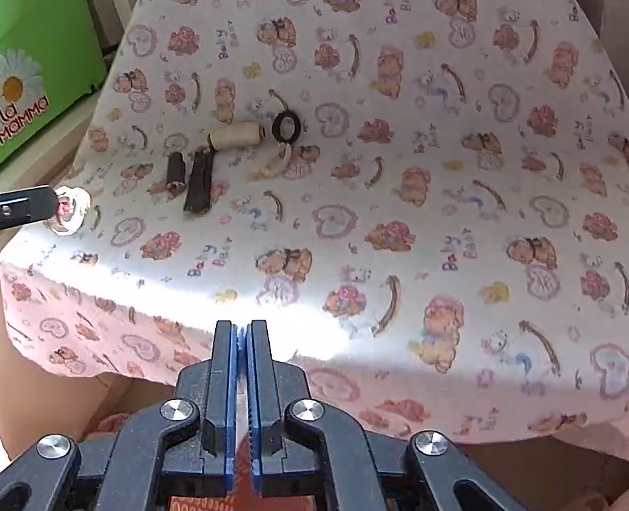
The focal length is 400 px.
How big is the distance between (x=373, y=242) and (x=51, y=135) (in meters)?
0.46

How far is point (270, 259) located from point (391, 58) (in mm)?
209

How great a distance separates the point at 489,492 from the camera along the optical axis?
5.9 centimetres

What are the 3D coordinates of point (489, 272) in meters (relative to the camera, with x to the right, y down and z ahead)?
(0.111, 0.012, 0.234)

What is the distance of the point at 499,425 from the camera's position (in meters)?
0.20

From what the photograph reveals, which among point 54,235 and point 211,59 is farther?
point 211,59

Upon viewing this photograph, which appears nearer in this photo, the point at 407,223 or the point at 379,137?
the point at 407,223

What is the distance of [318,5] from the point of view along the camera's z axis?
0.989ft

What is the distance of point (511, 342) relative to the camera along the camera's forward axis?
19.8 cm

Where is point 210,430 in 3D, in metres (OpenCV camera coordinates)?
(-0.020, 0.037, 0.076)

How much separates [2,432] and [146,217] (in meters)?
0.39

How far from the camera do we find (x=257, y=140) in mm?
359

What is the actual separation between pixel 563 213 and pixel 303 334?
0.21 meters

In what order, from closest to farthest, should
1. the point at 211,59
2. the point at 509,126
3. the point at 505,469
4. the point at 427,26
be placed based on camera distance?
the point at 427,26 < the point at 509,126 < the point at 211,59 < the point at 505,469

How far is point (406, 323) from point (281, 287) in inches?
3.16

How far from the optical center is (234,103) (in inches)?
14.74

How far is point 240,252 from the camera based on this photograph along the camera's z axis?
10.73 inches

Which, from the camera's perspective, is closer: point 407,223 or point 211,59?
point 407,223

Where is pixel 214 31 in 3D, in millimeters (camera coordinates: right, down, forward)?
(-91, -220, 337)

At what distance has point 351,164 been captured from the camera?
0.33 metres

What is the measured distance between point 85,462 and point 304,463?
1.74 inches

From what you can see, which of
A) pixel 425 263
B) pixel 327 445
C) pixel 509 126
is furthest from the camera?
pixel 509 126

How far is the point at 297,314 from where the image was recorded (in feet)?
0.76
